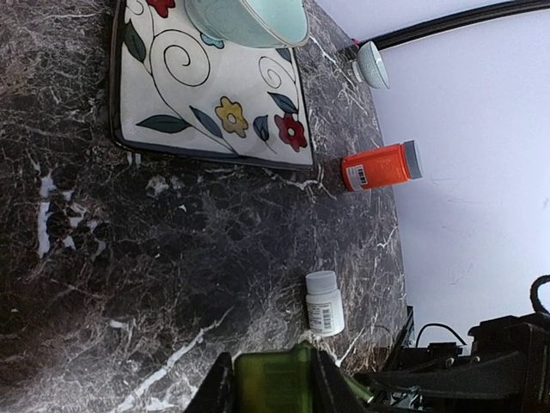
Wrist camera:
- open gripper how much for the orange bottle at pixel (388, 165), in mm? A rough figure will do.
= 50
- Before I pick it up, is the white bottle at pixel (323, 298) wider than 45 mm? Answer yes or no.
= No
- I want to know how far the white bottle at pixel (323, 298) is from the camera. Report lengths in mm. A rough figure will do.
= 257
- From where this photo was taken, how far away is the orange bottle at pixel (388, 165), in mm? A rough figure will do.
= 357
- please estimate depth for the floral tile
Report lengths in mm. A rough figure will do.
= 188
